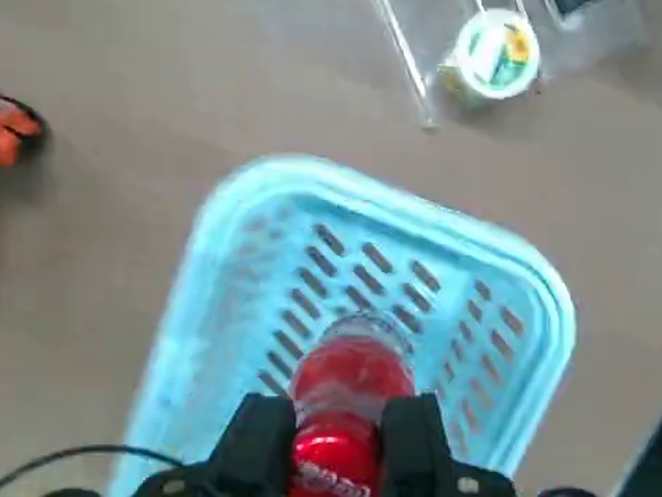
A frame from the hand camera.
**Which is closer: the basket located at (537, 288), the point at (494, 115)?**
basket located at (537, 288)

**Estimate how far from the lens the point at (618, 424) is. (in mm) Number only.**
501

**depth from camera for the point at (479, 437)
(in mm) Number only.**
357

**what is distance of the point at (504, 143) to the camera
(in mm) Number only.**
462

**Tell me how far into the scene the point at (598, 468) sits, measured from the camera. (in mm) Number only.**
511

